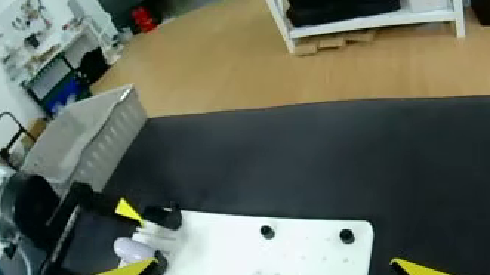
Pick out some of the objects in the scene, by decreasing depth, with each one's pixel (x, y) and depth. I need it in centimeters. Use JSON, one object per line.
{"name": "black bag", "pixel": [94, 65], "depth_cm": 366.1}
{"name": "white plastic basket", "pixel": [74, 175], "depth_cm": 43.6}

